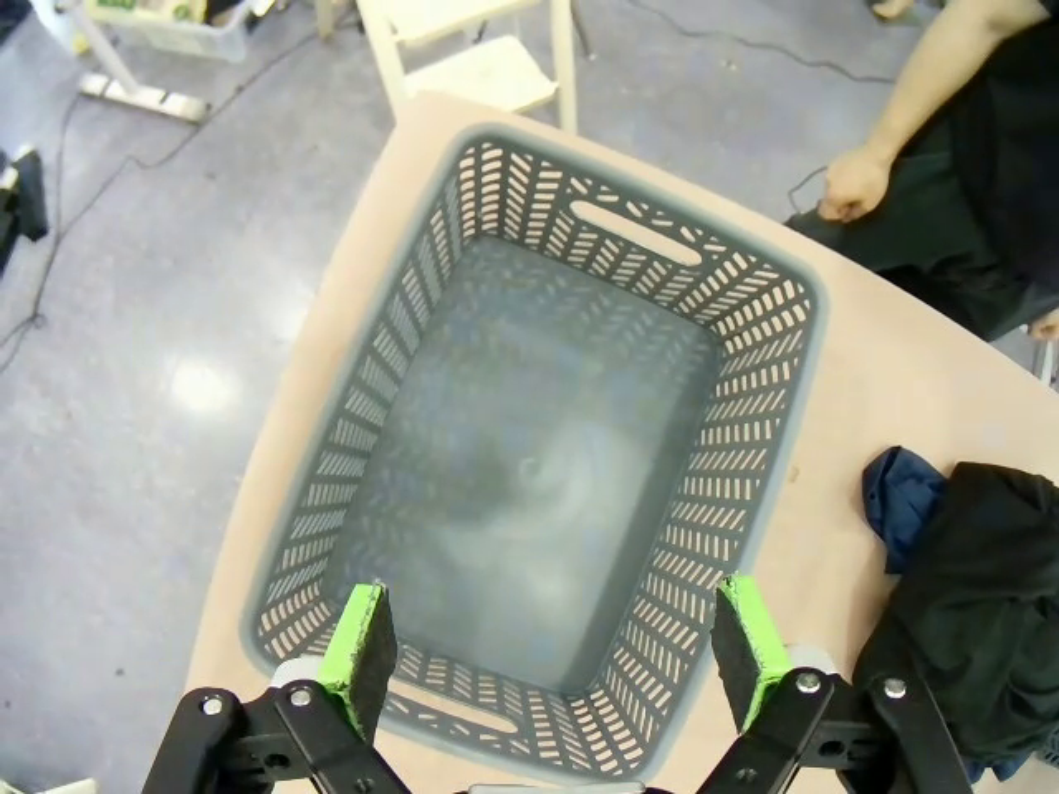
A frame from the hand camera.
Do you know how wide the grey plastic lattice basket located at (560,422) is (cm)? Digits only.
22.4
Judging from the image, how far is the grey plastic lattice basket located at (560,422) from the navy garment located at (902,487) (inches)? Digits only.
11.1
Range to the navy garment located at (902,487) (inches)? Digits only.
16.2
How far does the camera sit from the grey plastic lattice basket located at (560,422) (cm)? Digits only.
40.5
